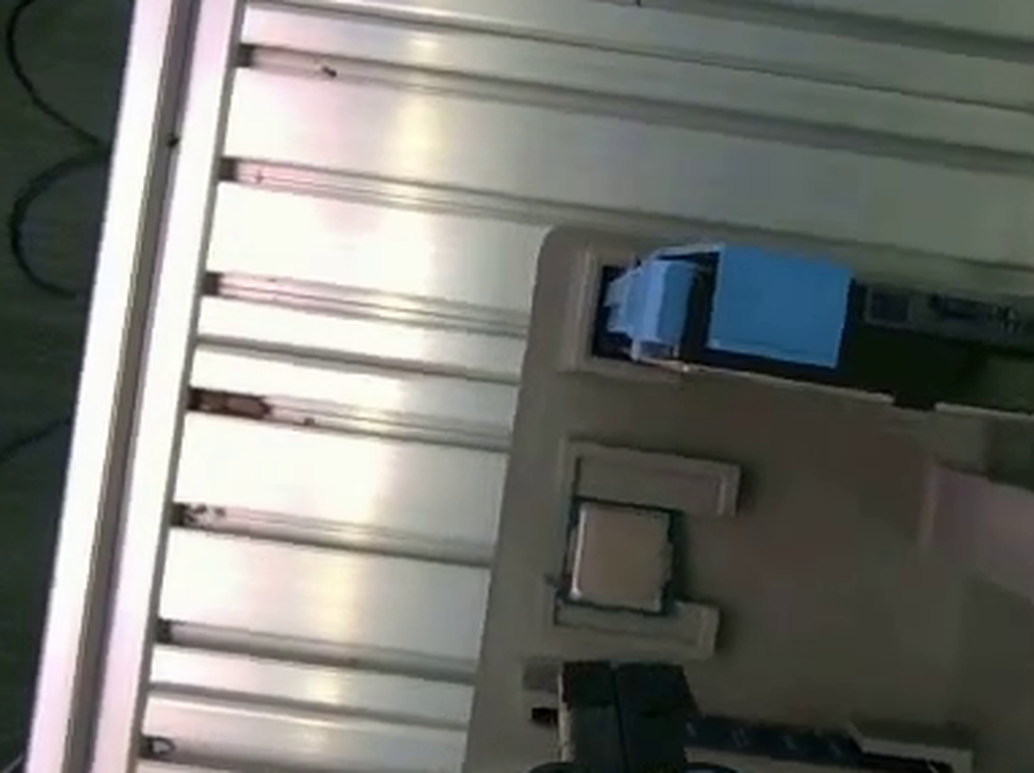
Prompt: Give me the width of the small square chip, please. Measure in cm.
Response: 3.3 cm

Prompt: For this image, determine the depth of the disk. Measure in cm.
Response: 21.7 cm

